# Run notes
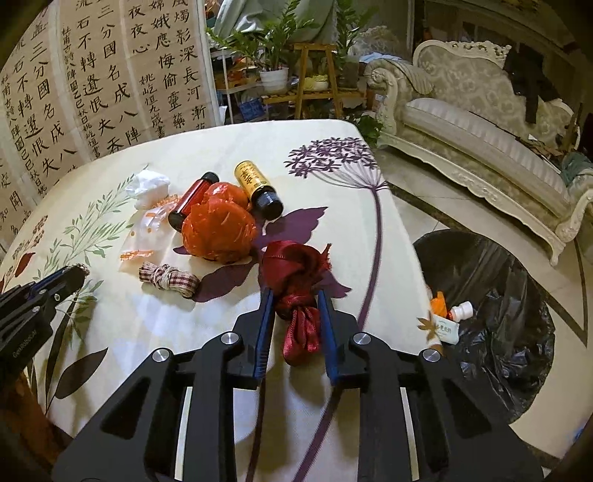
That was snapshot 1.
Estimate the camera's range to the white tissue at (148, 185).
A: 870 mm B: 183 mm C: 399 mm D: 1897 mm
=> B
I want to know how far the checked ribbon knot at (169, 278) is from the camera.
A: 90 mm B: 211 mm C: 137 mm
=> C
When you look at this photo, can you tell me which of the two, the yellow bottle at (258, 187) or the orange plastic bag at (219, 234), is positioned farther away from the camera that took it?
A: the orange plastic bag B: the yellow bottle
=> B
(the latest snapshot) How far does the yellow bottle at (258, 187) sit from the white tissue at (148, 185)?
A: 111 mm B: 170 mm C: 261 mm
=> A
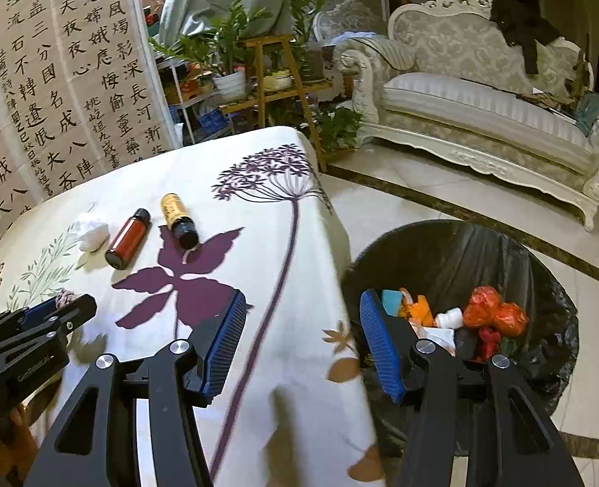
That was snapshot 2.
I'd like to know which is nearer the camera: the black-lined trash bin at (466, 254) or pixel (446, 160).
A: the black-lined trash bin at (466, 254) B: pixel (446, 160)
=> A
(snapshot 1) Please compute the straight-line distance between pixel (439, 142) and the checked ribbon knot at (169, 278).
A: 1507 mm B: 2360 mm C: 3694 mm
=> A
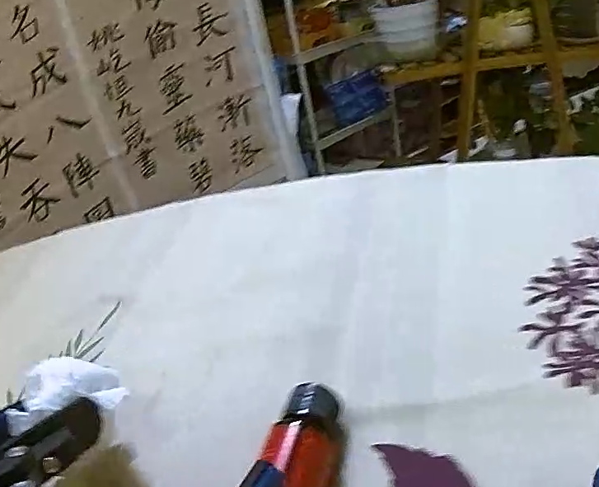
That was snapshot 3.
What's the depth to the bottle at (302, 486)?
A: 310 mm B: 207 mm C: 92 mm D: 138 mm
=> D
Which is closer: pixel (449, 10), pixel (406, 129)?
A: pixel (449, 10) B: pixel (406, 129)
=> A
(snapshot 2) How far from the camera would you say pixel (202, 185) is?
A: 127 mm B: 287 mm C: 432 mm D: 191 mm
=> B
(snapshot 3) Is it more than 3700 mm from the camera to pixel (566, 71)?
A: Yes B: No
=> B
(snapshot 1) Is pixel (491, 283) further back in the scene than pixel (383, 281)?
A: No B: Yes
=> B
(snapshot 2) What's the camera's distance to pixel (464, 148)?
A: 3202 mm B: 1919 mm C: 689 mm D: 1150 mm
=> D
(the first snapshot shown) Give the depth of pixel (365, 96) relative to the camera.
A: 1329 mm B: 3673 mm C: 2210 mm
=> C
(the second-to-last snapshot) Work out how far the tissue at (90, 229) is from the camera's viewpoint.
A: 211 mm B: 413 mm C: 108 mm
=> A
